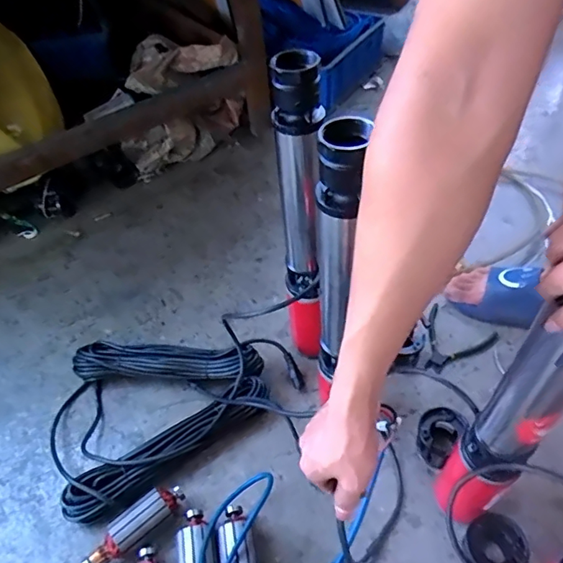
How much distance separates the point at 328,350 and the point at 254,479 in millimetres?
234

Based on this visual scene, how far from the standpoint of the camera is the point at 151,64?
4.170ft

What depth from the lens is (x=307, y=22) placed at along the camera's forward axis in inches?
67.78

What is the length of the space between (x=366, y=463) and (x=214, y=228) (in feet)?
2.863

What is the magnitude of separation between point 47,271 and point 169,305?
0.327 m

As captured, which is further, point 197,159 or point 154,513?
point 197,159

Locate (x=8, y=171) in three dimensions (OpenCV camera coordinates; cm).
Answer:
(-59.9, -24.0, 109.5)

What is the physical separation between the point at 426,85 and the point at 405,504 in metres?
0.640

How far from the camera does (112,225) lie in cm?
123.8

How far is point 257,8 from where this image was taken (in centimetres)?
140.9

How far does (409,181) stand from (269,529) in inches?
23.89

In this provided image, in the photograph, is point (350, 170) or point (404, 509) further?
point (404, 509)

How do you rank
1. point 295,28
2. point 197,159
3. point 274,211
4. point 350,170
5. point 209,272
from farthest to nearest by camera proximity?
point 295,28
point 197,159
point 274,211
point 209,272
point 350,170

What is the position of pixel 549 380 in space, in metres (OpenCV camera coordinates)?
(0.243, 0.090, 0.444)

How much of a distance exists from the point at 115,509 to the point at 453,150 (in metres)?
0.707

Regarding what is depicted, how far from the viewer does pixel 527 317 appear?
0.912 metres

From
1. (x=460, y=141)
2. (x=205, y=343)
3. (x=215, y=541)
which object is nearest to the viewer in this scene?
(x=460, y=141)

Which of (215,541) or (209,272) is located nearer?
(215,541)

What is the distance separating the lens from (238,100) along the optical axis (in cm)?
142.3

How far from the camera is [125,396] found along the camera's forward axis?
0.899 metres

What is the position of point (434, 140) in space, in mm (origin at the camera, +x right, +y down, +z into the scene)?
(91, -84, 295)

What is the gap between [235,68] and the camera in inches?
53.27

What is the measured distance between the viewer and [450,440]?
0.764 m
